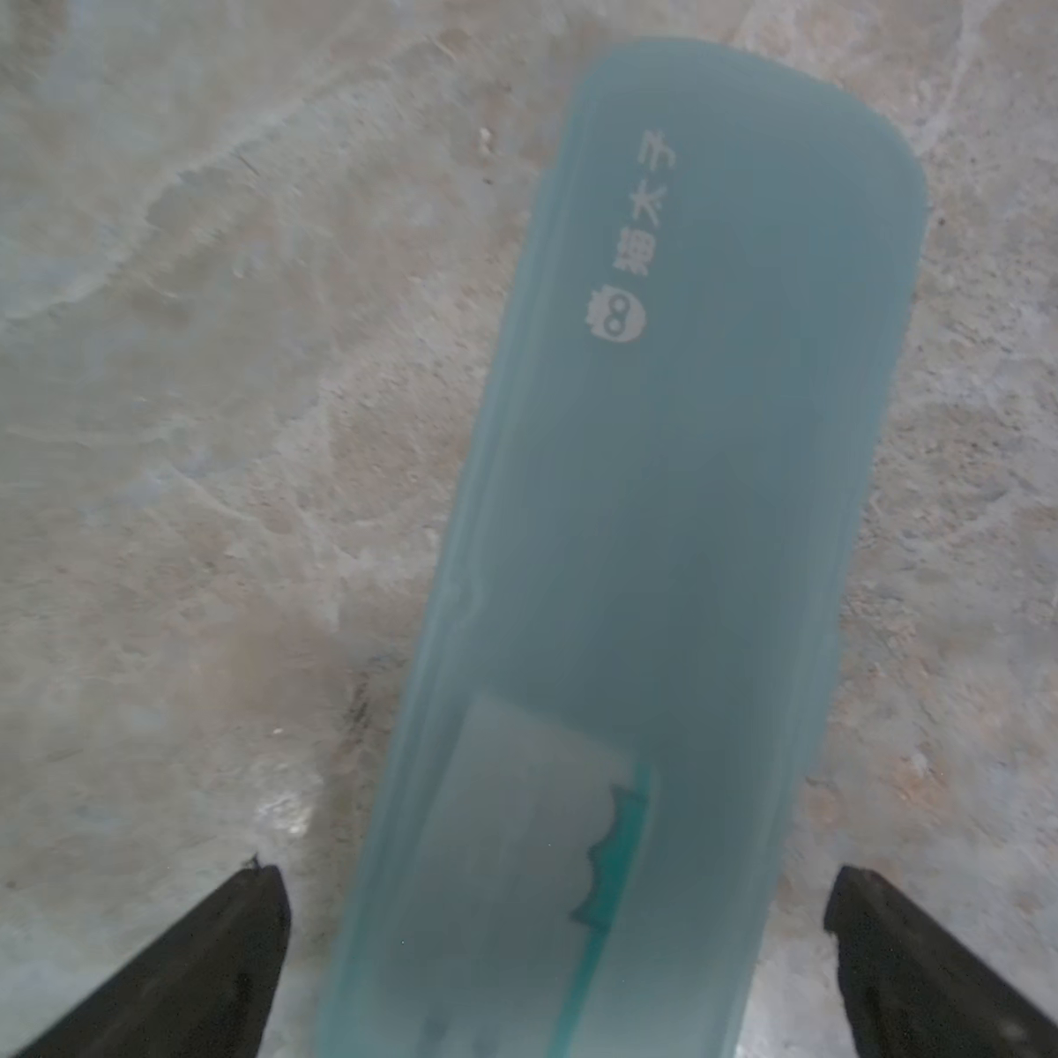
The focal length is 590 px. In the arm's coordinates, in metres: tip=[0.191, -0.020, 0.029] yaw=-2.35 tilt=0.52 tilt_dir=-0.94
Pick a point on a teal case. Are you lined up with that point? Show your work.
Teal case: at (533, 883)
Going straight down, the gripper lands at: (559, 864)
Gap right in the image ≈ -0.004 m
Gap up in the image ≈ -0.003 m
Image right, in the arm's axes = (cos(yaw), sin(yaw)) = (cos(-2.35), sin(-2.35)) = (-0.703, -0.711)
Image up, in the arm's axes = (-sin(yaw), cos(yaw)) = (0.711, -0.703)
Move = gap right · image right + gap up · image up = -0.004 · (-0.703, -0.711) + (-0.003) · (0.711, -0.703) = (0.001, 0.005) m
Target = tip + move = (0.191, -0.020) + (0.001, 0.005) = (0.192, -0.015) m
Distance to move = √(0.001² + 0.005²) = 0.005 m
Lined up (within 0.02 m)? 0.005 < 0.02, so yes
